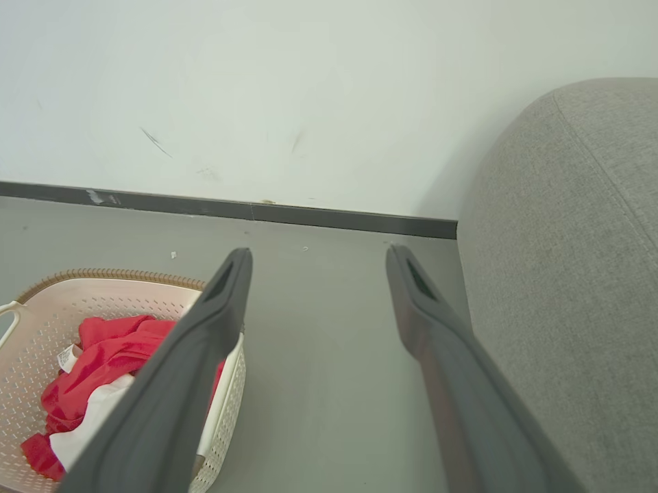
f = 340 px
Input: Which is the closer of the two, the spot at (455, 113) or the spot at (615, 285)?
(A) the spot at (455, 113)
(B) the spot at (615, 285)
Output: (B) the spot at (615, 285)
Input: Which is the closer of the two, the spot at (555, 329) or the spot at (126, 300)?
(A) the spot at (555, 329)
(B) the spot at (126, 300)
Output: (A) the spot at (555, 329)
Input: Which is the closer of the two, the spot at (304, 211) or the spot at (366, 407)?
(A) the spot at (304, 211)
(B) the spot at (366, 407)
Output: (B) the spot at (366, 407)
Input: Please tell me the depth of the spot at (68, 431) as seen from the camera.
(A) 632 mm
(B) 217 mm
(C) 370 mm
Output: (C) 370 mm
Input: Estimate the distance that separates the spot at (455, 113) and the spot at (304, 211).
(A) 301 mm
(B) 138 mm
Output: (A) 301 mm
